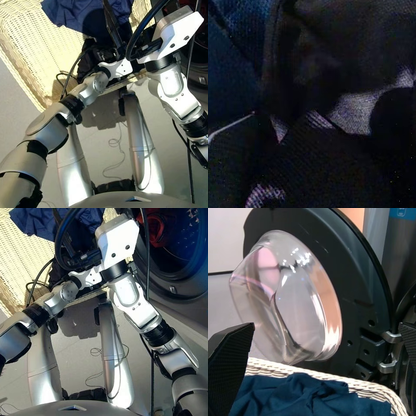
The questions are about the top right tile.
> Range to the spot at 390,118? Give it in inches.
3.5 in
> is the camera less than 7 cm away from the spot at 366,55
nope
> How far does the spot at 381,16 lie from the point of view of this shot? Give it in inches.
3.6 in
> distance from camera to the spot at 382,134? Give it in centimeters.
9.1 cm
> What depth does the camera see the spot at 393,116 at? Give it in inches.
3.5 in
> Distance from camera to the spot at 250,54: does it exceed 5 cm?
yep
